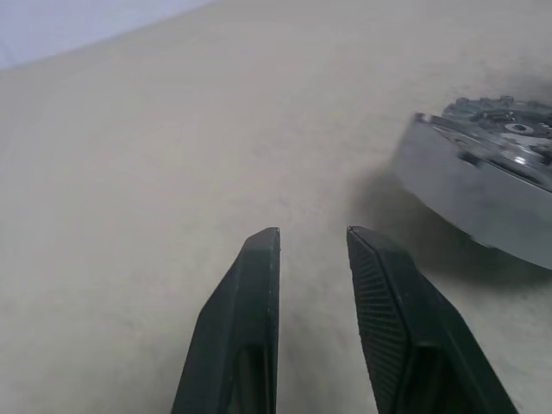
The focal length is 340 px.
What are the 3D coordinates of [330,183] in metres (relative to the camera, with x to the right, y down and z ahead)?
(0.029, -0.013, 0.186)

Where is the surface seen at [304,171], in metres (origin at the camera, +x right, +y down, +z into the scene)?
(0.016, -0.021, 0.195)

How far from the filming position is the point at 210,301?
0.069m

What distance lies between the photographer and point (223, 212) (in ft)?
0.596

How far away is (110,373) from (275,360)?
3.44 inches

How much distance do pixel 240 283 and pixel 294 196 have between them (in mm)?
115

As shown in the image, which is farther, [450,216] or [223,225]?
[223,225]

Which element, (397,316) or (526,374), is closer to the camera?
(397,316)

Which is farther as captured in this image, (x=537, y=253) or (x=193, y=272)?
(x=193, y=272)

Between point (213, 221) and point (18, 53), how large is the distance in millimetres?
429

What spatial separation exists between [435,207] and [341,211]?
0.178 feet

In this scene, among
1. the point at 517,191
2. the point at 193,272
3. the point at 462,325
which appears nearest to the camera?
the point at 462,325

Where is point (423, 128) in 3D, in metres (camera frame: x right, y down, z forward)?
(0.057, -0.031, 0.131)

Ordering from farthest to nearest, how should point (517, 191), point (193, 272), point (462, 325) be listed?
point (193, 272) → point (517, 191) → point (462, 325)

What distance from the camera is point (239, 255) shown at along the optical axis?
79 mm

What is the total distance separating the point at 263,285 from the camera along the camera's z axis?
68 millimetres

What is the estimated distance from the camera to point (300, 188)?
18.6cm

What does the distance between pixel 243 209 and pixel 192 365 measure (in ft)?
0.415

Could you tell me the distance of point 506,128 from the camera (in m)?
0.138

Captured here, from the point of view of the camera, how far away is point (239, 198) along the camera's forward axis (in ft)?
0.616

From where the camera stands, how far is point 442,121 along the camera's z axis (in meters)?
0.137

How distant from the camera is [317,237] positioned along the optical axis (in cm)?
15.9

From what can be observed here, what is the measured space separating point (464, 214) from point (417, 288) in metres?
0.060
